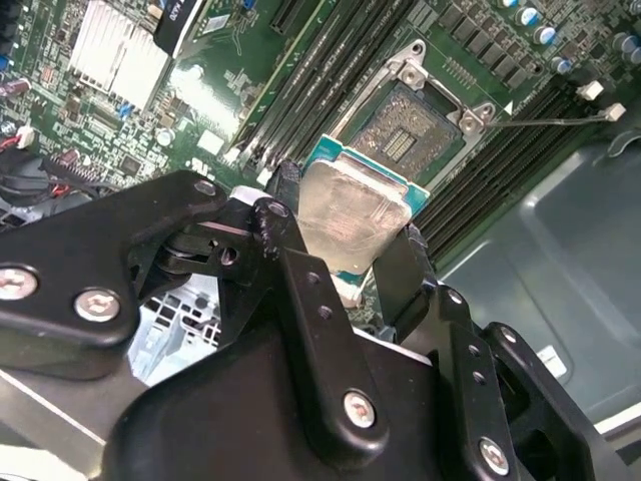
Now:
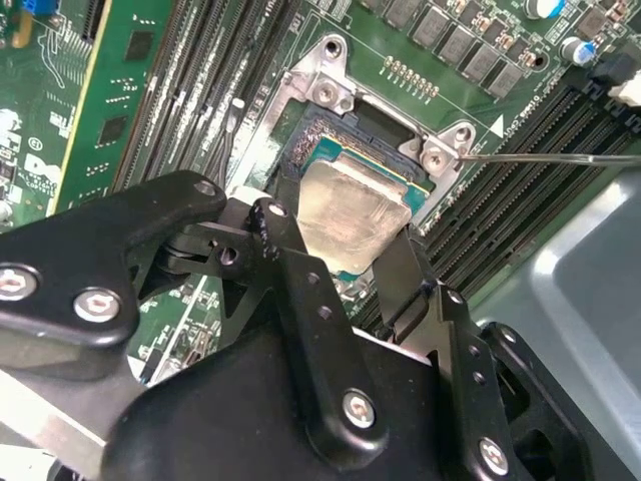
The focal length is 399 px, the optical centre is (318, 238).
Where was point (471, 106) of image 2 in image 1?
[494, 93]
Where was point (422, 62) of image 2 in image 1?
[468, 63]
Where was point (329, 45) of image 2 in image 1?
[414, 47]
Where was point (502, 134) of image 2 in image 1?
[511, 113]
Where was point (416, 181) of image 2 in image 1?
[452, 140]
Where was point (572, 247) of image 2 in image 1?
[547, 192]
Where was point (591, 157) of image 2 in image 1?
[562, 121]
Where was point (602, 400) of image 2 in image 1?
[558, 270]
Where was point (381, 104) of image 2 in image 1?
[440, 86]
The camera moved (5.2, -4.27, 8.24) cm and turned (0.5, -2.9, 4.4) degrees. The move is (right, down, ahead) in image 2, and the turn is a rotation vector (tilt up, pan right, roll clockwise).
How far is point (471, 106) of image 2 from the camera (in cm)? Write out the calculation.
Match in image 1: (494, 93)
Lens distortion: small
With the camera's turn undone = (494, 93) rotated by (-0.5, 2.9, -4.4) degrees = (506, 79)
Shift in x = 506 - 471 = 35 px
Pixels from centre = 506 - 318 = 188 px
Depth = (focal length * move right - pixels from centre * move ahead) / shift = (399 * 5.2 - 188 * 8.24) / 35 = (2074.8 - 1549.12) / 35 = 525.68 / 35 = 15.0 cm
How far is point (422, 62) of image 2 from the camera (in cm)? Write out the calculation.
Match in image 1: (468, 63)
Lens distortion: small
With the camera's turn undone = (468, 63) rotated by (-0.5, 2.9, -4.4) degrees = (477, 52)
Shift in x = 477 - 422 = 55 px
Pixels from centre = 477 - 318 = 159 px
Depth = (focal length * move right - pixels from centre * move ahead) / shift = (399 * 5.2 - 159 * 8.24) / 55 = (2074.8 - 1310.16) / 55 = 764.64 / 55 = 13.9 cm
